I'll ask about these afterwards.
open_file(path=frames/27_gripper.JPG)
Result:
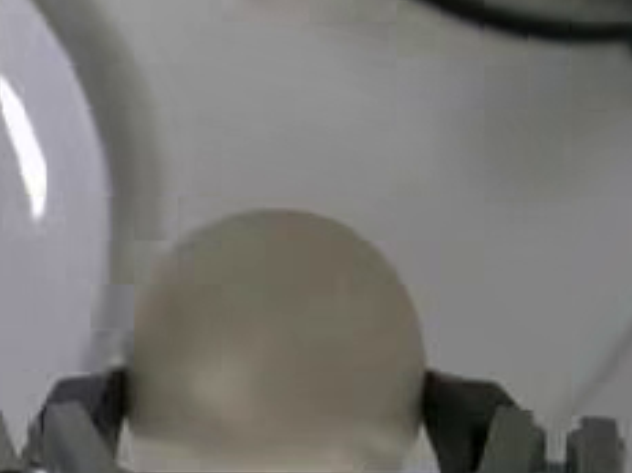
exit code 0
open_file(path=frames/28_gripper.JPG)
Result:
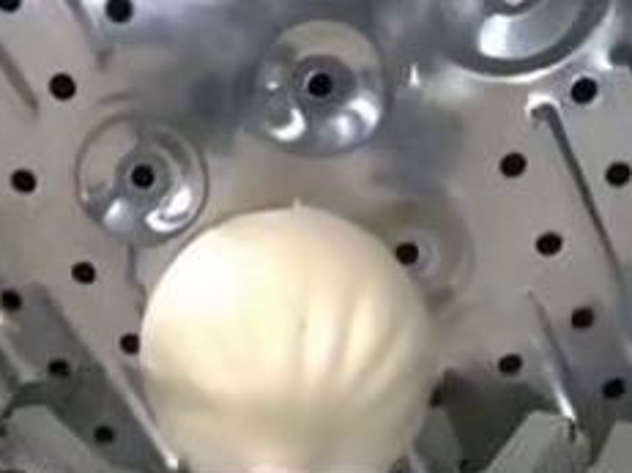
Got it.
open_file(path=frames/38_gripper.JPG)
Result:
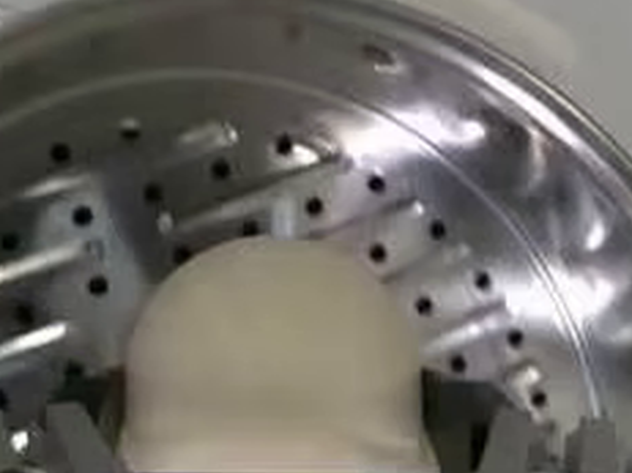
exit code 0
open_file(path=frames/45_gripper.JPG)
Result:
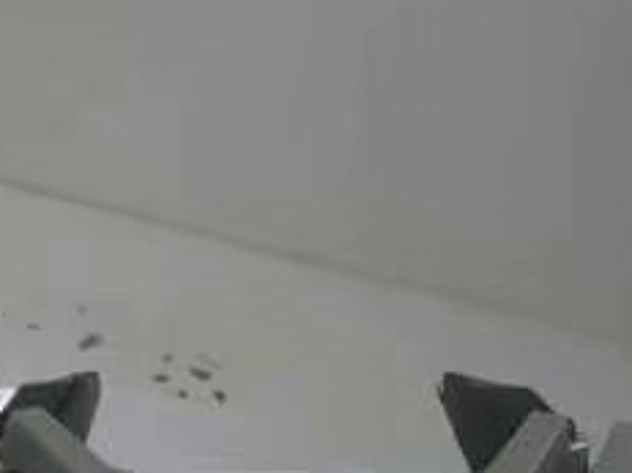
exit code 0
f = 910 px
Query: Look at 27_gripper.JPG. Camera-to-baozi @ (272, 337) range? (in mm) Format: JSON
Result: {"answer_mm": 232}
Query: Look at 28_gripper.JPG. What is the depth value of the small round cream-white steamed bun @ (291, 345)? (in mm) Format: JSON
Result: {"answer_mm": 235}
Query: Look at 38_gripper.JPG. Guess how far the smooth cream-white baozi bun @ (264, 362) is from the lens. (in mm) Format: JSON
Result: {"answer_mm": 231}
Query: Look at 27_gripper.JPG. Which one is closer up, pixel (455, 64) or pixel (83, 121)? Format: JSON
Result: {"answer": "pixel (83, 121)"}
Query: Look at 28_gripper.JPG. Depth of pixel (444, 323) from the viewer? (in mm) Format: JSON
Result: {"answer_mm": 250}
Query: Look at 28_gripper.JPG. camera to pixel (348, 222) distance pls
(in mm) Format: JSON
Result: {"answer_mm": 232}
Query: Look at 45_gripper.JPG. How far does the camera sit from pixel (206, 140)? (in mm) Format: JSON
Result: {"answer_mm": 536}
